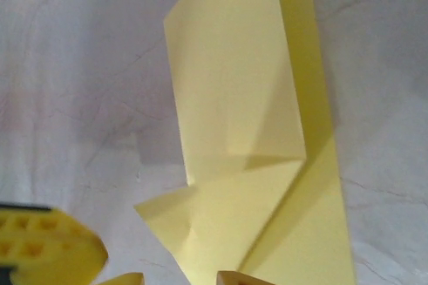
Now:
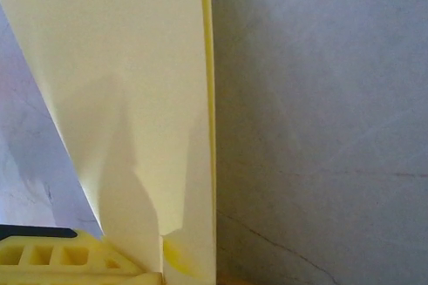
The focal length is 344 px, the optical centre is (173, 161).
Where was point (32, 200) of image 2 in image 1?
[115, 185]
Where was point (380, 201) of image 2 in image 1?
[355, 132]
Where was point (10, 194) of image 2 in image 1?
[87, 186]
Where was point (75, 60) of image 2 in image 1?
[196, 80]
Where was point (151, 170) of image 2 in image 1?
[239, 137]
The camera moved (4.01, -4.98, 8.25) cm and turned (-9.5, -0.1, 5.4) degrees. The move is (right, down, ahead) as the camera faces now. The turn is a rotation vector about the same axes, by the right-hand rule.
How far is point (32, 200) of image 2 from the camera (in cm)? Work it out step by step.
In image 1: (115, 185)
Lens distortion: small
Corrected for the turn = (115, 185) rotated by (9.5, 0.1, -5.4) degrees = (115, 133)
Parallax in x = 115 − 32 = 83 px
Pixels from centre = 115 − 173 = -58 px
Depth = (focal length × move right − pixels from centre × move ahead) ÷ parallax = (344 × 4.01 − (-58) × 8.25) ÷ 83 = (1379.44 − (-478.5)) ÷ 83 = 1857.94 ÷ 83 = 22.4 cm
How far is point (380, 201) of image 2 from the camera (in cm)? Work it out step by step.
In image 1: (355, 132)
Lens distortion: small
Corrected for the turn = (355, 132) rotated by (9.5, 0.1, -5.4) degrees = (355, 55)
Parallax in y = 55 − 201 = -146 px
Pixels from centre = 55 − 161 = -106 px
Depth = (focal length × move down − pixels from centre × move ahead) ÷ parallax = (344 × (-4.98) − (-106) × 8.25) ÷ (-146) = (-1713.12 − (-874.5)) ÷ (-146) = -838.62 ÷ (-146) = 5.7 cm
